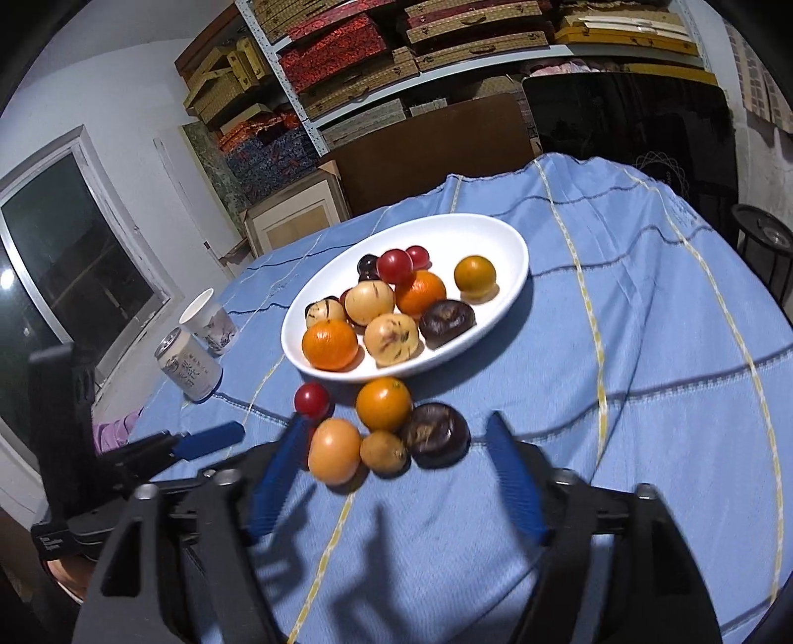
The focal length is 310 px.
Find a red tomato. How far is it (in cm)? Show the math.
Pixel: (313, 399)
Edge pixels: (296, 390), (329, 412)
Size in pixels = sqrt((329 - 296)^2 + (412 - 390)^2) = 40 px
Real size: about 3.2 cm
Distance = focal length * real size / size in pixels = 310 * 3.2 / 40 = 24.8 cm
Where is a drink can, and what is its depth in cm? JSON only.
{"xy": [188, 363], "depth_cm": 31.8}
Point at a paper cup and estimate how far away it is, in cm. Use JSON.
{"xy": [209, 322], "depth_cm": 37.9}
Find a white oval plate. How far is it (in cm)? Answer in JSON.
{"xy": [510, 247], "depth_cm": 27.1}
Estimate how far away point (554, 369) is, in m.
0.189
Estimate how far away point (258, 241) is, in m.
1.478
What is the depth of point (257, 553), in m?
0.166
